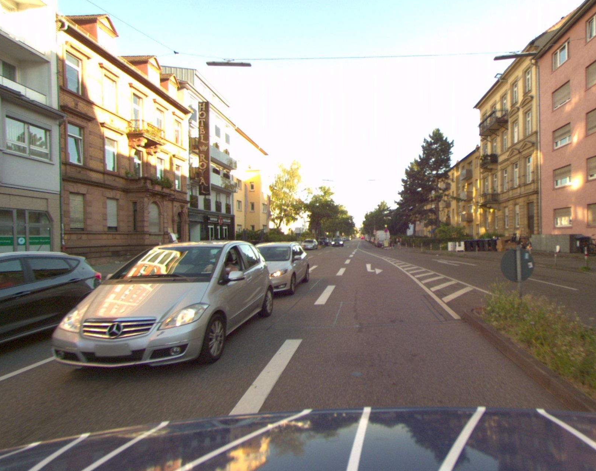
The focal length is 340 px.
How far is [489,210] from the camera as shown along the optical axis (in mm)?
33414

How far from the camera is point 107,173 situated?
23871mm

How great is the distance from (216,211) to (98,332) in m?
35.4

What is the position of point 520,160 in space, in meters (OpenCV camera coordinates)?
(19.37, -6.58, 26.10)

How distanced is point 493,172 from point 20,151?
36.2 m

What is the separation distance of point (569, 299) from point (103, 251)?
24101mm

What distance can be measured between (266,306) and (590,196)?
21.6m

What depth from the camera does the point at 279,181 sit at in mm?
52636

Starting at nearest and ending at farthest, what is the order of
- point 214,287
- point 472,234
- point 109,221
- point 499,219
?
point 214,287 → point 109,221 → point 499,219 → point 472,234

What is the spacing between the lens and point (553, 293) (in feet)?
27.7

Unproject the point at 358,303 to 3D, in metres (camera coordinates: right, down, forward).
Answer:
(1.61, 1.75, 8.46)

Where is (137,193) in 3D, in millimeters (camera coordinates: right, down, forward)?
(-10219, -2746, 25324)

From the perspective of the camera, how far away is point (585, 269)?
473 inches

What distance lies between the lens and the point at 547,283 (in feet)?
33.6

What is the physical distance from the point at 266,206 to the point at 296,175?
633 centimetres

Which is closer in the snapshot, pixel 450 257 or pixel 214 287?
pixel 214 287

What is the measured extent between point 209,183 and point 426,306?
28.3 meters

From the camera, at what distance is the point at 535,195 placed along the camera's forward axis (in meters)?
23.6

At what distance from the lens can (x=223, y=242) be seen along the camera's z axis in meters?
35.4

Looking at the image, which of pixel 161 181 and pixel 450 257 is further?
pixel 161 181

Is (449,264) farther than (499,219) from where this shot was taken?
No

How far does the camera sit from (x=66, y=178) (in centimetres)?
2069

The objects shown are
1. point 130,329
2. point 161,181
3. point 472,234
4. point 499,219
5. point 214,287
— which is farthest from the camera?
point 472,234
